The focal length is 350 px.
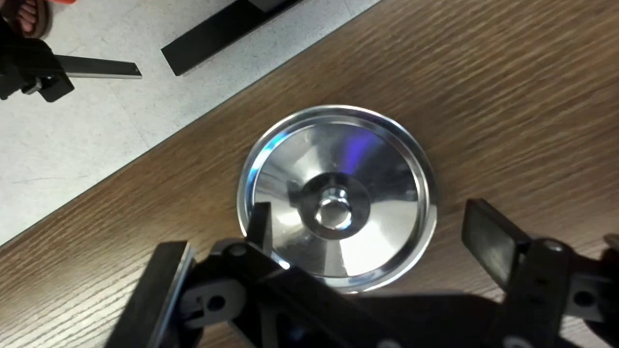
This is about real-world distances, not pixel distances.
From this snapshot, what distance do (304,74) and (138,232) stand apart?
0.127 meters

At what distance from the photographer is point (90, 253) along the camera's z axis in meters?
0.206

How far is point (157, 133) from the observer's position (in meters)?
0.913

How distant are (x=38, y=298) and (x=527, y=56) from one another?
299mm

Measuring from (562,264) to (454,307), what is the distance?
0.033 m

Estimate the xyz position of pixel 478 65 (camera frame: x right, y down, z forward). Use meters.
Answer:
(0.076, -0.050, 0.162)

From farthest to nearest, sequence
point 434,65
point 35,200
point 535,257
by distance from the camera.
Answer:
point 35,200 → point 434,65 → point 535,257

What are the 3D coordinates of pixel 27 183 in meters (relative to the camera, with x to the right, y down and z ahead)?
(-0.799, 0.023, 1.000)

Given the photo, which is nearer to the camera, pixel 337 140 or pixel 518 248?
pixel 518 248

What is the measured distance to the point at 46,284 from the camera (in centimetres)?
21.5

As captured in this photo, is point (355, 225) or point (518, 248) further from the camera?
point (355, 225)

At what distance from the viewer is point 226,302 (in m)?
0.101

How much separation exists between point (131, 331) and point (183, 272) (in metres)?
0.023

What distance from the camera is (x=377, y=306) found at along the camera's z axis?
0.292 ft

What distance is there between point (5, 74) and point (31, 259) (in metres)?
0.119

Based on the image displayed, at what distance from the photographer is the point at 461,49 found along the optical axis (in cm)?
16.0

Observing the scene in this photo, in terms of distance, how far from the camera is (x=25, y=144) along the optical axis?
958 mm

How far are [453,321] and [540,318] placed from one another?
0.018m

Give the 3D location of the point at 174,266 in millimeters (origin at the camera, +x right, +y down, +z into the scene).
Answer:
(-38, 25, 99)

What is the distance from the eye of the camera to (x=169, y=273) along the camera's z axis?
0.314 feet

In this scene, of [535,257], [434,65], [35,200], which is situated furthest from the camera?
[35,200]

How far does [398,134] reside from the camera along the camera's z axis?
0.556ft
